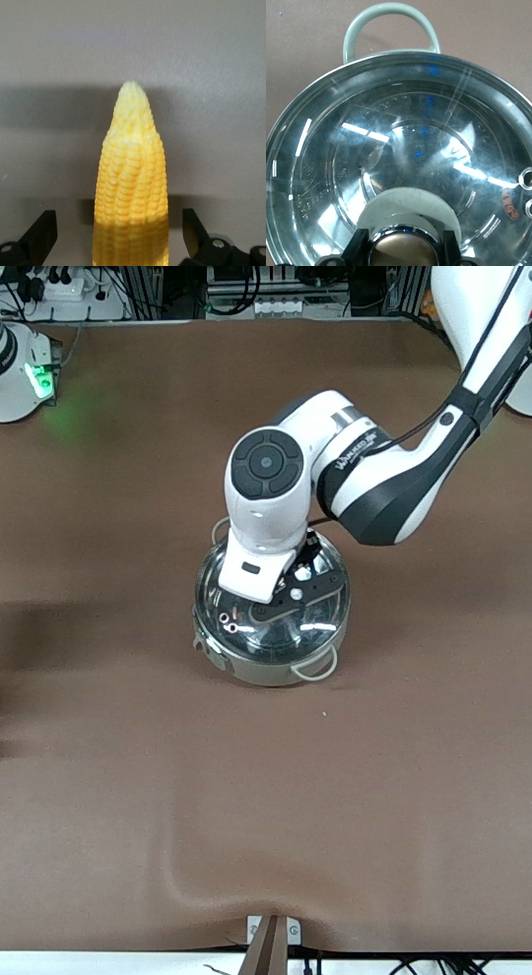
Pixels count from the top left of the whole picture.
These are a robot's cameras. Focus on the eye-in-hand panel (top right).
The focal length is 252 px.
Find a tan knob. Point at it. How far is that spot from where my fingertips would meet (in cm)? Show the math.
Where the fingertips would meet: at (405, 252), depth ≈ 16.4 cm
Tan knob: at (403, 258), depth ≈ 13.4 cm
Forward = object depth - fingertip depth = 13.4 - 16.4 = -3.0 cm
Right of the fingertips ≈ 0.1 cm
Down from the fingertips ≈ -0.8 cm
Straight-line distance = √(forward² + right² + down²) = √((-3.0)² + 0.1² + (-0.8)²) = 3.1 cm
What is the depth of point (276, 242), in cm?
19.7
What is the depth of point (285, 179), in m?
0.20
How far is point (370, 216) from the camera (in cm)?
15.8
